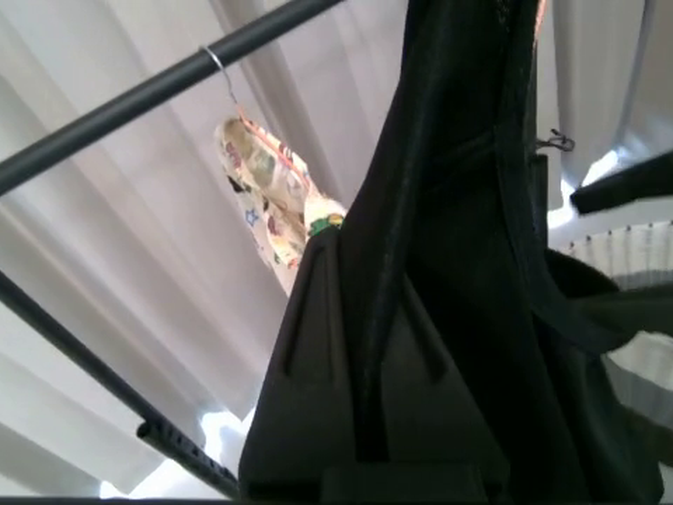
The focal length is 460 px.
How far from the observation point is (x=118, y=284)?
1.03 metres

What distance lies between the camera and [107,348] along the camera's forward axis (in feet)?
3.60

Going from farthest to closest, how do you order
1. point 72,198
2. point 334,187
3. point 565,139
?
point 565,139, point 334,187, point 72,198

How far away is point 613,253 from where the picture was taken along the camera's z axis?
3.333 feet

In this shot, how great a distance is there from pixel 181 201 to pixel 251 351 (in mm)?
600

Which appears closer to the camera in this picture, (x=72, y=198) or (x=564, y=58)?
(x=72, y=198)

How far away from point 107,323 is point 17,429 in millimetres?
332

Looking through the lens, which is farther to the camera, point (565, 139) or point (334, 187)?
point (565, 139)

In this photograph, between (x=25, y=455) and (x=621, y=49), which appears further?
(x=621, y=49)

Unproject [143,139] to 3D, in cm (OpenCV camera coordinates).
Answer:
(-38.2, -22.3, 87.7)

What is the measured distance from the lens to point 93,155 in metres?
0.85

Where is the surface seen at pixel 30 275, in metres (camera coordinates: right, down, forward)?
(-0.639, 0.048, 0.904)

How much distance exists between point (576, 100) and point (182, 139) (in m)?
1.18

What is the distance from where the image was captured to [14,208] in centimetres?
82.4

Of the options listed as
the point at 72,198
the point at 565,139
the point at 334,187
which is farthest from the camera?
the point at 565,139

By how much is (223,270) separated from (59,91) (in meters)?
0.55

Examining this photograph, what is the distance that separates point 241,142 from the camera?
1.712 ft

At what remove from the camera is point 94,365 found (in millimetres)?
547

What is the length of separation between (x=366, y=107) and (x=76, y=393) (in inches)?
38.60

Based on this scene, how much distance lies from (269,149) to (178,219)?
57.8cm

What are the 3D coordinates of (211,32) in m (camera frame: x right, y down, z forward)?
(-0.229, -0.399, 0.813)

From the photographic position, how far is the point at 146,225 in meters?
0.98

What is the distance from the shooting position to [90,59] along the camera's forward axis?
74.2 centimetres
